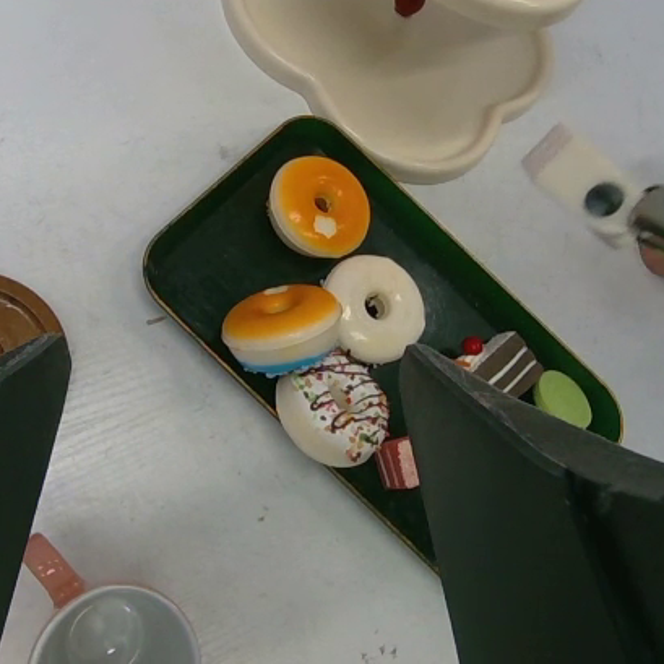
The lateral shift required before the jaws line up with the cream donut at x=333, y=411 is 4.7 cm to the right.
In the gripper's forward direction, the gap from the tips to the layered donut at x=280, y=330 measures 11.6 cm.
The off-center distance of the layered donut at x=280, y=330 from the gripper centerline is 1.8 cm to the right.
